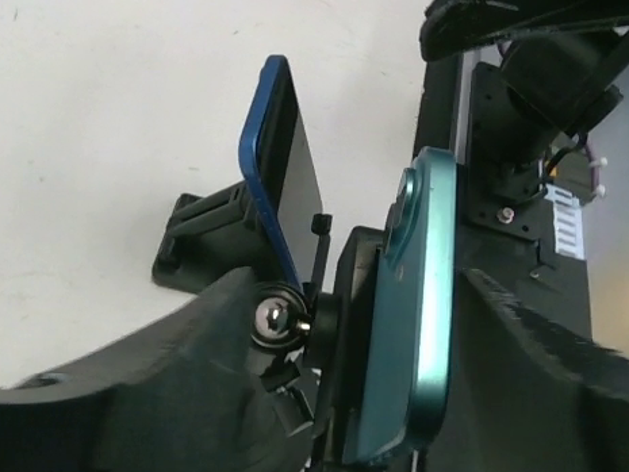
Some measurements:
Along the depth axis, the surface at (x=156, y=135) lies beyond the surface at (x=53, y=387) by 0.346 m.
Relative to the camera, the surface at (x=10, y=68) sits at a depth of 0.419 m.
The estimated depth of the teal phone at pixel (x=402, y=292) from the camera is 0.125 m.
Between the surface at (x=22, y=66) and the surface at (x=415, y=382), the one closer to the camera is the surface at (x=415, y=382).
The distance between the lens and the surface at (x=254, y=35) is 0.489 m.
